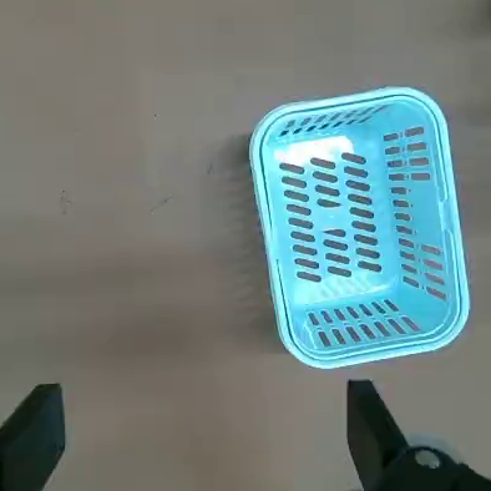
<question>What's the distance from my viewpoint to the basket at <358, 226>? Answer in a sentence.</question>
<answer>From the lens, the basket at <358, 226> is about 25.1 inches away.</answer>
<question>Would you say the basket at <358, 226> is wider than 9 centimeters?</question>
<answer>Yes</answer>
